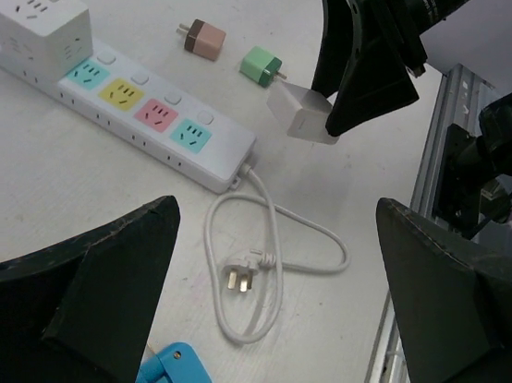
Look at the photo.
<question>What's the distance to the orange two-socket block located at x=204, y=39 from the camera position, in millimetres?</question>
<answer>Approximately 472 mm.</answer>
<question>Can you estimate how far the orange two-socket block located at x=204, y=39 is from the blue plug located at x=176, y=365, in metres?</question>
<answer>Approximately 0.374 m.</answer>
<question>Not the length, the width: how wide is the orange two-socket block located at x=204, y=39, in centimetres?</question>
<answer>Approximately 6.2 cm.</answer>
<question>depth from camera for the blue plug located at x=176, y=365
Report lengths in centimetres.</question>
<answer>Approximately 28.6 cm.</answer>
